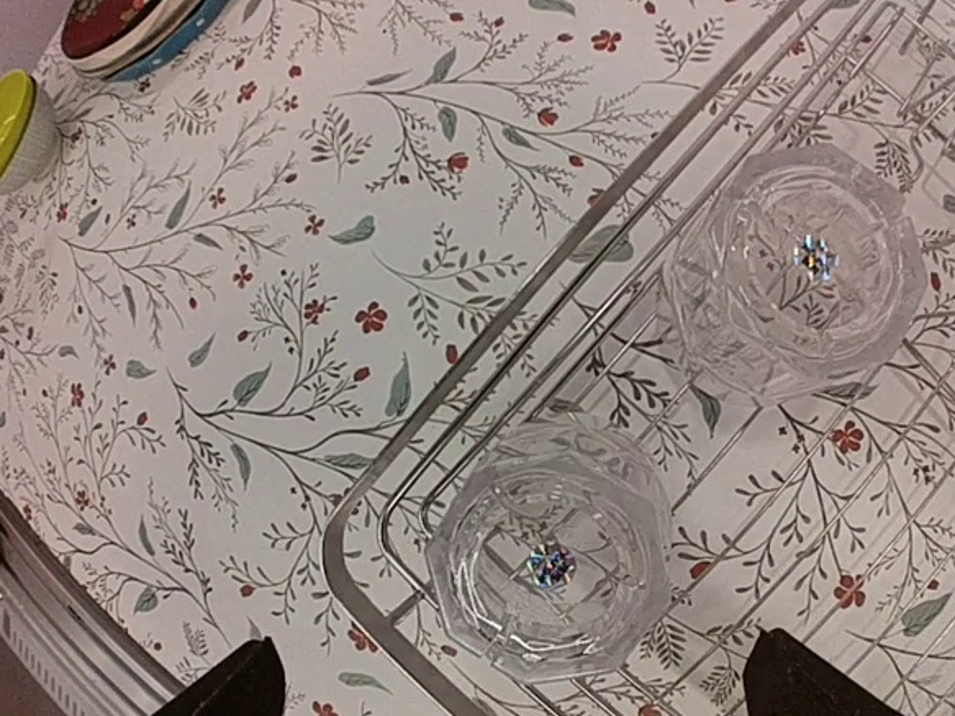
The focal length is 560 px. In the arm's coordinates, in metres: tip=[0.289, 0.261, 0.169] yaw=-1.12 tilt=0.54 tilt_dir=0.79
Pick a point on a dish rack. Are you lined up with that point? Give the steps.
Dish rack: at (852, 518)
Spot straight below the gripper: (549, 598)
Offset right in the picture ~ 0.133 m
Offset up in the picture ~ -0.003 m
Picture right, in the arm's axes = (cos(yaw), sin(yaw)) = (cos(-1.12), sin(-1.12)) = (0.436, -0.900)
Picture up, in the arm's axes = (-sin(yaw), cos(yaw)) = (0.900, 0.436)
Move = offset right * picture right + offset up * picture up = 0.133 * (0.436, -0.900) + (-0.003) * (0.900, 0.436) = (0.055, -0.121) m
New position = tip + move = (0.289, 0.261) + (0.055, -0.121) = (0.344, 0.140) m
Length of the move = sqrt(0.055**2 + (-0.121)**2) = 0.133 m
Lined up (within 0.02 m)? 0.133 >= 0.02, so no
